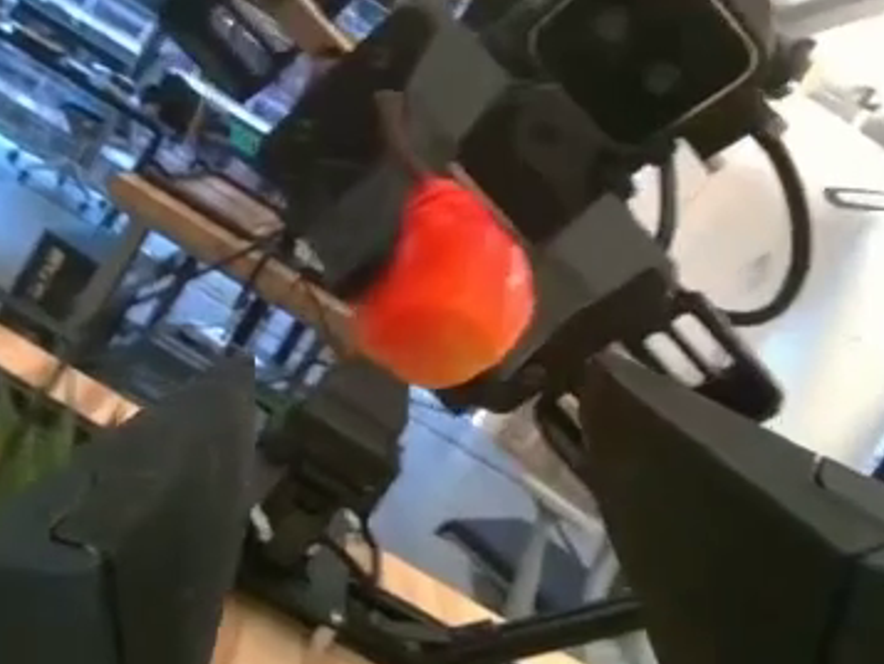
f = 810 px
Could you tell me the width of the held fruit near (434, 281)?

1.0 inches

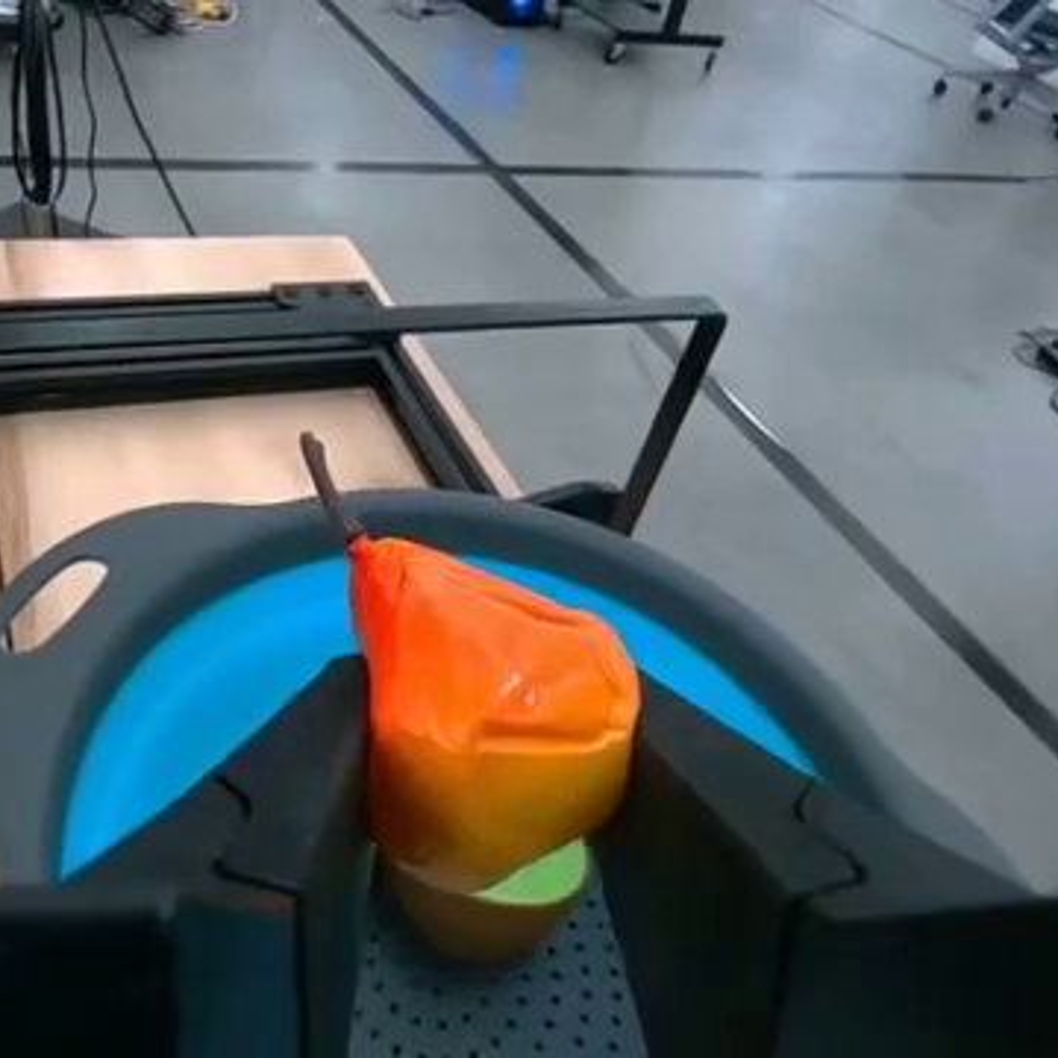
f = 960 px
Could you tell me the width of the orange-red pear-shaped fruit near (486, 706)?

1.0 inches

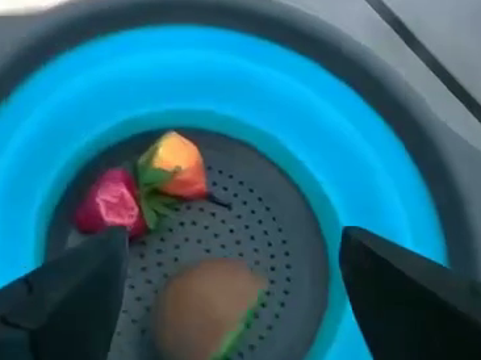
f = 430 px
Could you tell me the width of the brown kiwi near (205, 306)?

2.0 inches

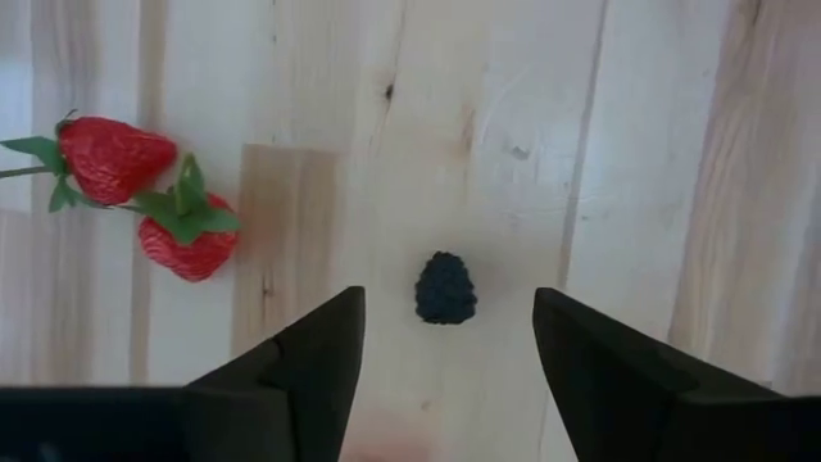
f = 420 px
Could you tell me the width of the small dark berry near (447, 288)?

0.9 inches

